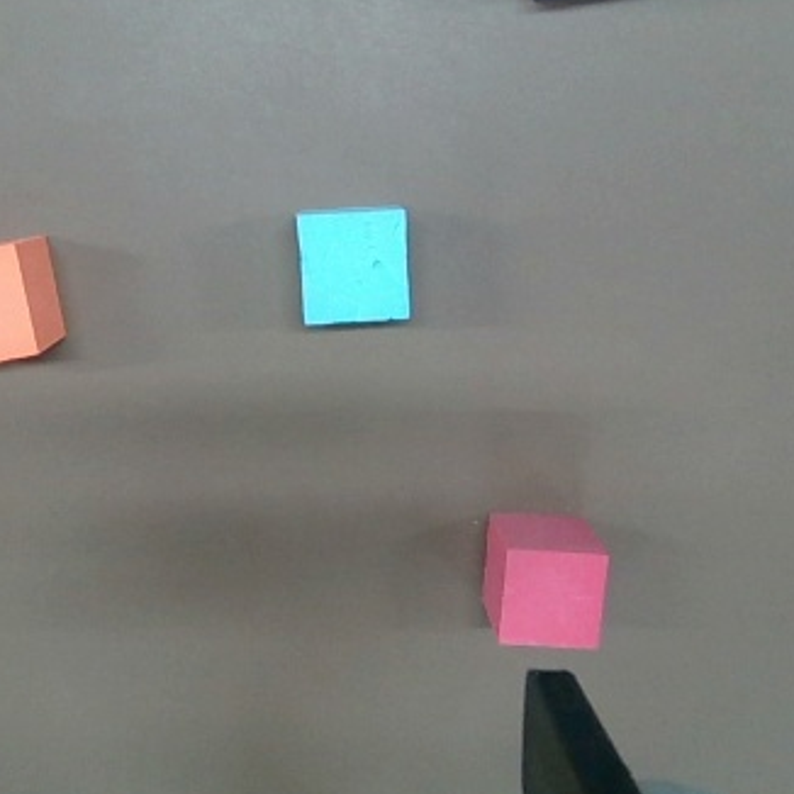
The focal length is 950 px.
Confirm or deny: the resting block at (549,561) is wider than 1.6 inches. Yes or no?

yes

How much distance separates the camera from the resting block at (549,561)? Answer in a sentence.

I'd estimate 20.9 inches.

